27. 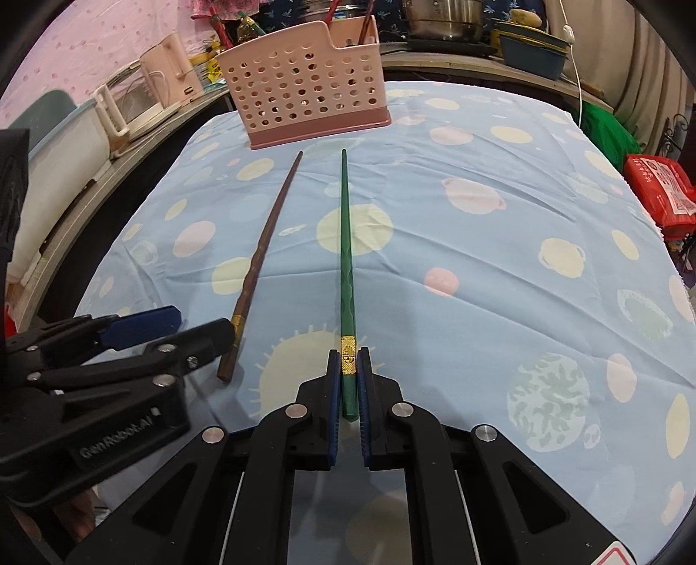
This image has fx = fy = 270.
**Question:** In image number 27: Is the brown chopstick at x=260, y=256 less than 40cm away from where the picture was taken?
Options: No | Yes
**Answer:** Yes

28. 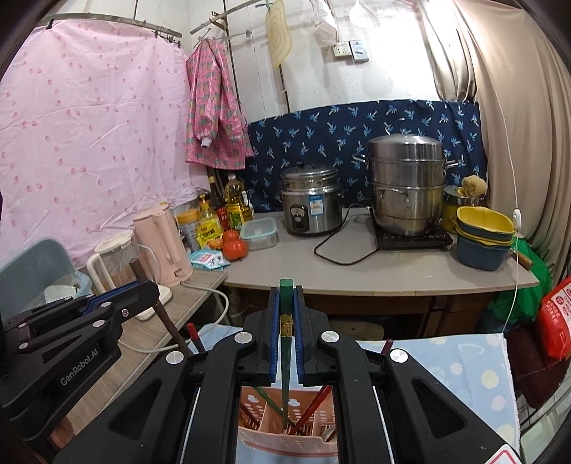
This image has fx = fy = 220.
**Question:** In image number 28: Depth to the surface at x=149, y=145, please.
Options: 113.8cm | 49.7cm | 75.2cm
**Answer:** 75.2cm

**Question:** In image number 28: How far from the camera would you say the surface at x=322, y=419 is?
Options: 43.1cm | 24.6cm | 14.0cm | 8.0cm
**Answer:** 24.6cm

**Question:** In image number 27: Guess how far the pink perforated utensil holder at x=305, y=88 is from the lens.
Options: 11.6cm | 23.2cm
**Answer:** 23.2cm

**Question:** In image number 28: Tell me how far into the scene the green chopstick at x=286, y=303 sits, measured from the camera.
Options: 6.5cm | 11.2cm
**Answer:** 11.2cm

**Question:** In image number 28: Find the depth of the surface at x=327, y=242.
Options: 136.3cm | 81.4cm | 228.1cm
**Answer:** 81.4cm

